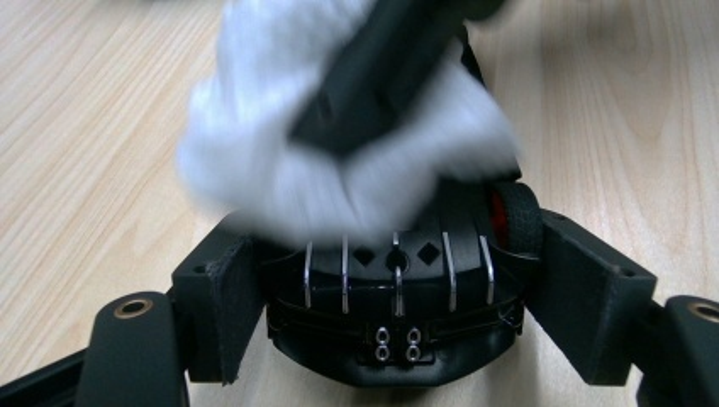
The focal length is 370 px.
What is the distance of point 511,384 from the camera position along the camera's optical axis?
101 mm

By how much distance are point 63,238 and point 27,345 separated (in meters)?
0.042

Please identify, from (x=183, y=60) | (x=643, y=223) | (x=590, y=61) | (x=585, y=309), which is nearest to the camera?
(x=585, y=309)

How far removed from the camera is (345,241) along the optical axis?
7.4cm

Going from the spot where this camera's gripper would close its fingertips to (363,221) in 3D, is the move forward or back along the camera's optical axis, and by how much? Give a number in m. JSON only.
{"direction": "back", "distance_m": 0.040}

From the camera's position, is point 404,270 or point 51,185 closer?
point 404,270

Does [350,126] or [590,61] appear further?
[590,61]

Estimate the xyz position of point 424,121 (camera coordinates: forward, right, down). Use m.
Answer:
(0.077, 0.014, -0.017)

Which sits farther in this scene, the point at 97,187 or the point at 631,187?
the point at 97,187

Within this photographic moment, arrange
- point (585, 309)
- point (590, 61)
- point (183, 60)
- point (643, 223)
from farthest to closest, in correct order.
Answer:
point (183, 60)
point (590, 61)
point (643, 223)
point (585, 309)

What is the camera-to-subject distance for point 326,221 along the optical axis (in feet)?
0.237

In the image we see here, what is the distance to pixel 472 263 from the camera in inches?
2.85

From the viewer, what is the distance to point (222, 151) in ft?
0.223

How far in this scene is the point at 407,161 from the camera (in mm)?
76

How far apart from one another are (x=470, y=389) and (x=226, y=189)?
8.4cm

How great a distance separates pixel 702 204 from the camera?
119 millimetres

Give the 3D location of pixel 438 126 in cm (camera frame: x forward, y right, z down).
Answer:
(7.5, 1.6, -1.6)

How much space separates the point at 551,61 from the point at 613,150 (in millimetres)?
52

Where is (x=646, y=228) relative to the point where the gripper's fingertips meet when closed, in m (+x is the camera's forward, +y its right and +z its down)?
(0.004, 0.083, 0.000)

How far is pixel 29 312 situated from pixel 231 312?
4.71 inches

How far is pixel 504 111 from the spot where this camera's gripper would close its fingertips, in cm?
7.8

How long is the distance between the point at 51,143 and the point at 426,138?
0.199m

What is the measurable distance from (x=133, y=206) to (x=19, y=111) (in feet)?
0.374

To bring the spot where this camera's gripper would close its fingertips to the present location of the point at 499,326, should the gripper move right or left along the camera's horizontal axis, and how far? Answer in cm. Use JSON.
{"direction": "right", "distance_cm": 2.2}

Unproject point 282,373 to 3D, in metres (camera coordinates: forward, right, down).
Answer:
(0.111, -0.023, 0.052)

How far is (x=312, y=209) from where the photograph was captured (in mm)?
72

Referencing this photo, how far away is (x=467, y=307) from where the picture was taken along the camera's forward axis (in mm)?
74
